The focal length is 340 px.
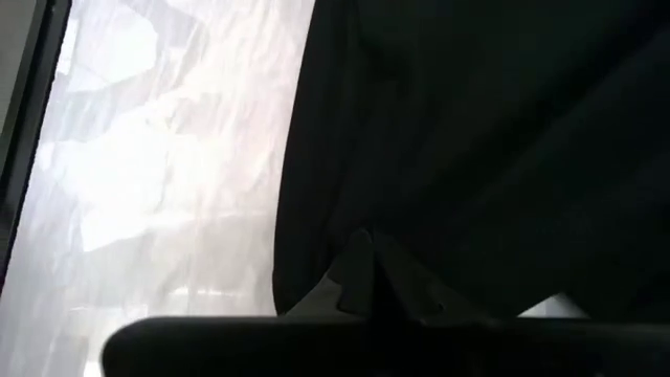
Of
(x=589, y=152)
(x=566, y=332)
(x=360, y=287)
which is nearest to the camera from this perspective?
(x=566, y=332)

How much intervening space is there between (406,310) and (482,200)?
73 mm

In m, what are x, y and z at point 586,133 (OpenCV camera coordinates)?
(0.089, -0.020, 0.119)

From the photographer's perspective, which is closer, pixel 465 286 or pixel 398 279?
pixel 398 279

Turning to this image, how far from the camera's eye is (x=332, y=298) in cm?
6.4

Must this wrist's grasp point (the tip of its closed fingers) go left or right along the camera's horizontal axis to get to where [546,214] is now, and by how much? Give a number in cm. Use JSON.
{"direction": "right", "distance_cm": 6.5}

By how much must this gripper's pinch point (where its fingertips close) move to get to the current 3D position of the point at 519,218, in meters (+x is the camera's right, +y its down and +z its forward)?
(0.055, -0.008, 0.012)

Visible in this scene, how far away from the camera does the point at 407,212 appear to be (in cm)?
12.3

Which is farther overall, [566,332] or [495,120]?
[495,120]

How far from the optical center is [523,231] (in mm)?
120

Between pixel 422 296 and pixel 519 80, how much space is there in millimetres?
96

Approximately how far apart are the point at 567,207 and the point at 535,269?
0.98 inches

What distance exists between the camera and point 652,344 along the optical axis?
0.034 meters

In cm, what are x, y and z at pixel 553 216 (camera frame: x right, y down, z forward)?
(7.7, 0.9, 12.0)

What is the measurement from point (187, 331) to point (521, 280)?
11.8 centimetres

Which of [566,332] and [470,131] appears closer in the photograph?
[566,332]

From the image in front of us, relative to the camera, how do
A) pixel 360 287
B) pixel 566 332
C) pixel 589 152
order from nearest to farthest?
pixel 566 332 → pixel 360 287 → pixel 589 152

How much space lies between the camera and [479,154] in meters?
0.123

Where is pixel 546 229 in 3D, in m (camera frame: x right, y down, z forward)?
(0.075, 0.014, 0.120)

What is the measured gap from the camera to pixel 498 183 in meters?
0.122

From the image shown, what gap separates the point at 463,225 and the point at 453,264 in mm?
14

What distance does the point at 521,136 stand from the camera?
0.123 metres

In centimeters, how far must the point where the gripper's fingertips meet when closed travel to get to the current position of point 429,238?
2.7

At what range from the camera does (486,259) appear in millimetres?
121

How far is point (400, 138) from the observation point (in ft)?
0.413

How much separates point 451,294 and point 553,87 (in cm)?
9.7
